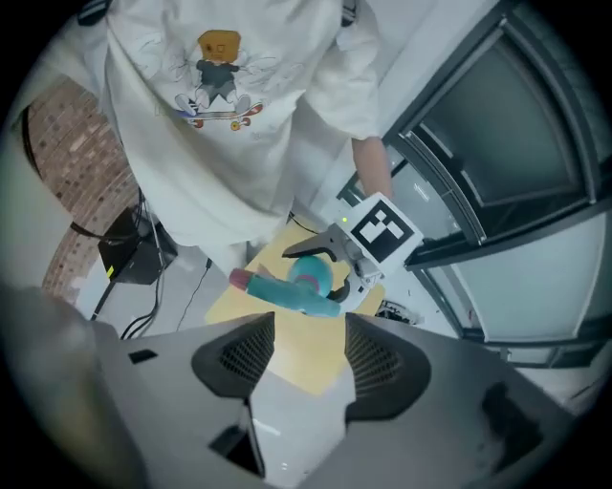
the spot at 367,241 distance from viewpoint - 15.6 cm.
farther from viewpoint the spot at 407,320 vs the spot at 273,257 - The spot at 407,320.
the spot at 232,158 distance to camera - 20.1 cm.
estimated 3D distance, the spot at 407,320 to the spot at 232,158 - 172.5 cm.
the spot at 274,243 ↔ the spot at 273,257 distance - 6.4 cm.
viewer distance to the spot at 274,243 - 62.4 cm.
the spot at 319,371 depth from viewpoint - 52.7 cm.
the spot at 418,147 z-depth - 57.6 cm.
